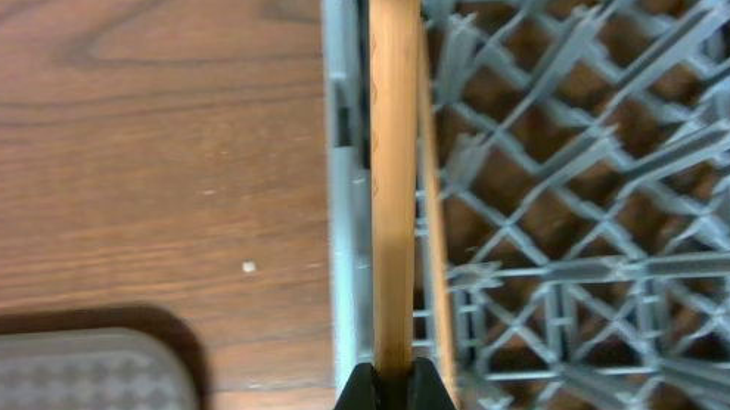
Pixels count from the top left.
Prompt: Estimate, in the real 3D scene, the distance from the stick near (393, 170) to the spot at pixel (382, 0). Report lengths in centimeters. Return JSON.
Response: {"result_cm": 2.6}

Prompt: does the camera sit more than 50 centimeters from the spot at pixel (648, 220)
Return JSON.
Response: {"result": false}

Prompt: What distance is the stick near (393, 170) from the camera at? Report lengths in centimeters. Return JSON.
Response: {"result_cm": 8.1}

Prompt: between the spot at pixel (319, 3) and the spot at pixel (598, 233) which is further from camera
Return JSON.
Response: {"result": "spot at pixel (319, 3)"}

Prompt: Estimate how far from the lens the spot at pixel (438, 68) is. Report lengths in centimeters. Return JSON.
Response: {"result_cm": 28.6}

